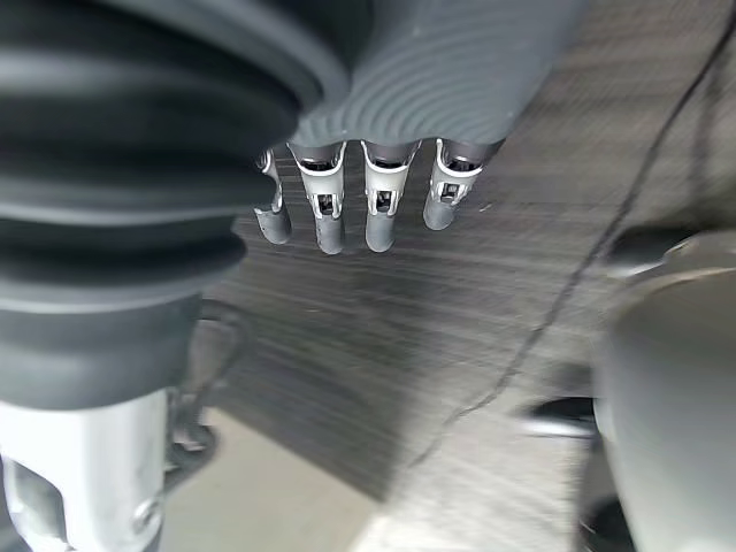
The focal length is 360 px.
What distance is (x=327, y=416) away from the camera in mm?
1123

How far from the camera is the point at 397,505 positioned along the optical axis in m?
1.005

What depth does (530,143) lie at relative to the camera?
22.72 inches

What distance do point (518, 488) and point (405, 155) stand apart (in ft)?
2.926

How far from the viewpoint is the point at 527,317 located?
66.8cm

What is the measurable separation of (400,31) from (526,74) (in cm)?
3.0

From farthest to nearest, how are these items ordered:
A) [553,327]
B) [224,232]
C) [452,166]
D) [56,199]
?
1. [553,327]
2. [452,166]
3. [224,232]
4. [56,199]

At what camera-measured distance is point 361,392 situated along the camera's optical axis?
1001mm

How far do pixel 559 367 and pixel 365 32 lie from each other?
731mm

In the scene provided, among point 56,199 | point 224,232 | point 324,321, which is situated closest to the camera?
point 56,199

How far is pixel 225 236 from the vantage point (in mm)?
67

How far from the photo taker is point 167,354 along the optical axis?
0.064 m

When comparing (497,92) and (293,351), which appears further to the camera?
(293,351)

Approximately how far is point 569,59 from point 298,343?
2.986 ft

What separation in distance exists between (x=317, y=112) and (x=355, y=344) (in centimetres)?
90.1

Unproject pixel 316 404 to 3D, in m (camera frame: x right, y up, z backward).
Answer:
(-0.109, -0.340, -1.136)

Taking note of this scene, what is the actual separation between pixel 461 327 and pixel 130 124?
76.4 centimetres

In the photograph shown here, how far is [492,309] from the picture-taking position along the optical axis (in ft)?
2.310

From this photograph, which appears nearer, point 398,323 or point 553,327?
point 553,327

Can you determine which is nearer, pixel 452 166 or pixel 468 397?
pixel 452 166

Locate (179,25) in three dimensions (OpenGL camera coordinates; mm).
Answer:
(-21, 33, -43)

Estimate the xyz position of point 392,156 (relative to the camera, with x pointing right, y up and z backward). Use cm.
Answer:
(1.5, 5.0, -12.9)

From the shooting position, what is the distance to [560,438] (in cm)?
70.6
